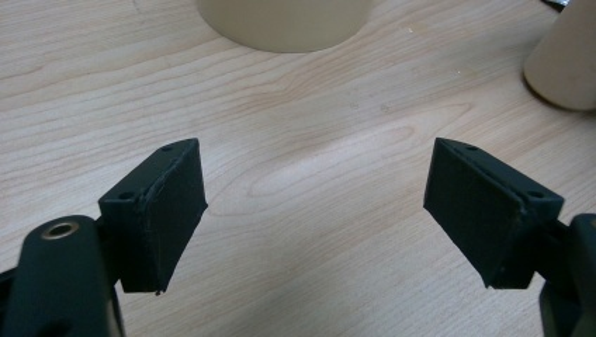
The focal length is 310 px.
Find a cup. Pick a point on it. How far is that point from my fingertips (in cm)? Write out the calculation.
Where the fingertips would meet: pixel (311, 155), depth ≈ 10.8 cm
Cup: pixel (280, 25), depth ≈ 18.6 cm
Forward = object depth - fingertip depth = 18.6 - 10.8 = 7.8 cm
Right of the fingertips ≈ -1.6 cm
Down from the fingertips ≈ -8.3 cm
Distance = √(forward² + right² + down²) = √(7.8² + (-1.6)² + (-8.3)²) = 11.5 cm
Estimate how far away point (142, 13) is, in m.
0.212
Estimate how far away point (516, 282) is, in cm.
6.9
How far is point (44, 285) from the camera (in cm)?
5.1
